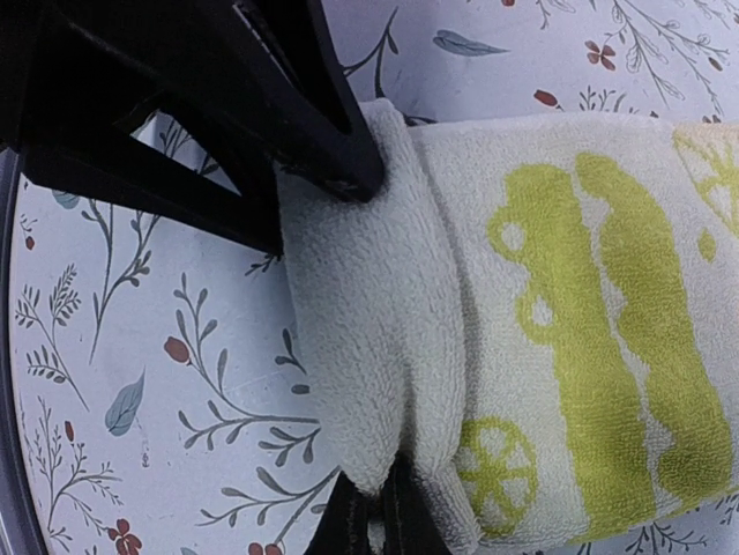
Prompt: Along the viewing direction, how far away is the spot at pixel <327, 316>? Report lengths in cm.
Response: Approximately 9.7 centimetres.

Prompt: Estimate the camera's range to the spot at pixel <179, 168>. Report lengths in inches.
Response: 3.4 inches, roughly.

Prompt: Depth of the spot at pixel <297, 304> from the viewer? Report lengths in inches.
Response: It's 3.9 inches away.

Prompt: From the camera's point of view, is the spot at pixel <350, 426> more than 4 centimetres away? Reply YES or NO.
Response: YES

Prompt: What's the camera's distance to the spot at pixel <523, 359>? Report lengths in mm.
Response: Close to 101 millimetres.

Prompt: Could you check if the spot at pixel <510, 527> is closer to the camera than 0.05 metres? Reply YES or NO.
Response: NO

